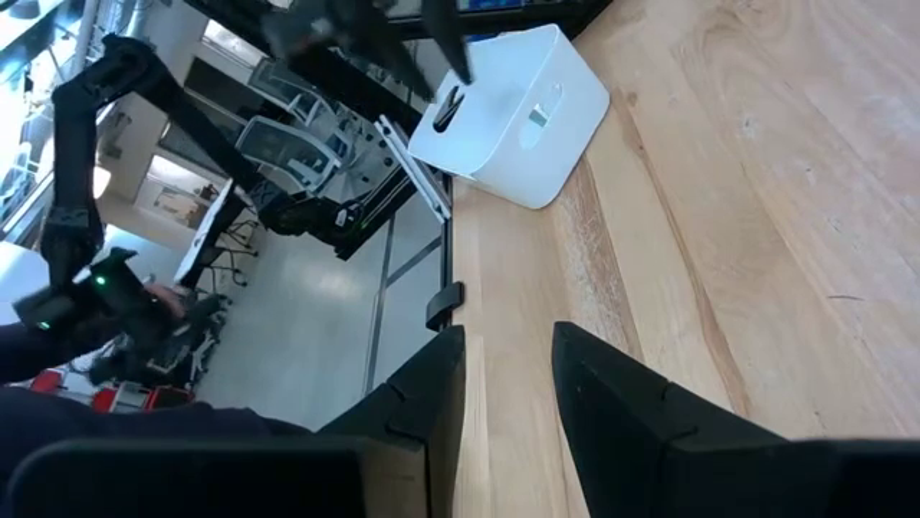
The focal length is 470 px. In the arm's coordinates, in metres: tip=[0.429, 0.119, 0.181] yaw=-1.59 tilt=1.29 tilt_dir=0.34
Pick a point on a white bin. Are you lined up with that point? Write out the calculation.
White bin: at (512, 143)
Spot straight below the gripper: (824, 494)
Gap right in the image ≈ -0.069 m
Gap up in the image ≈ 0.263 m
Image right, in the arm's axes = (cos(yaw), sin(yaw)) = (cos(-1.59), sin(-1.59)) = (-0.019, -1.000)
Image up, in the arm's axes = (-sin(yaw), cos(yaw)) = (1.000, -0.019)
Move = gap right × image right + gap up × image up = -0.069 × (-0.019, -1.000) + 0.263 × (1.000, -0.019) = (0.264, 0.064) m
Goal = tip + move = (0.429, 0.119) + (0.264, 0.064) = (0.693, 0.183) m
Distance to move = √(0.264² + 0.064²) = 0.272 m
Lined up (within 0.02 m)? 0.272 ≥ 0.02, so no
